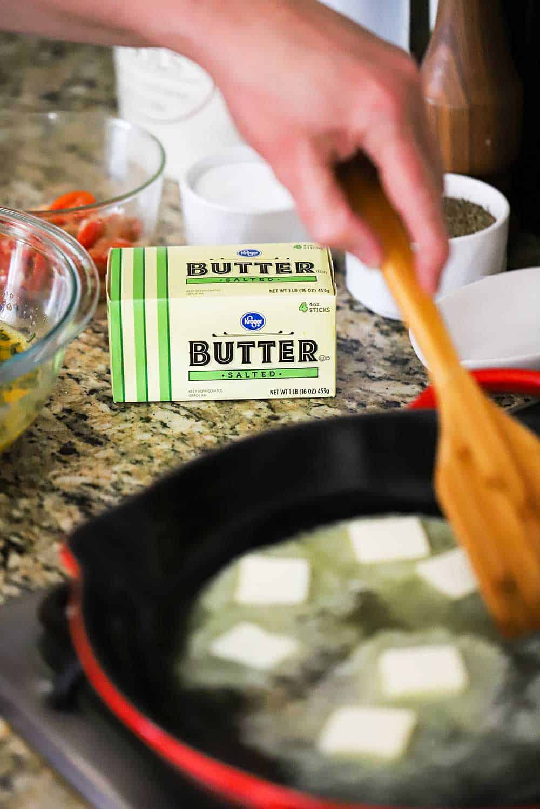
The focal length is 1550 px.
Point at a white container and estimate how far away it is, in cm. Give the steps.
Pixel: (460, 258)
Edges: (361, 302), (508, 213)
Apparent size = sqrt((508 - 361)^2 + (302 - 213)^2) = 172 px
True size: about 9.8 cm
Depth = focal length * true size / apparent size = 1550 * 9.8 / 172 = 88.3 cm
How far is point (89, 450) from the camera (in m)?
0.798
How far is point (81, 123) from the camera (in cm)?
104.3
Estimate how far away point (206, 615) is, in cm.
67.2
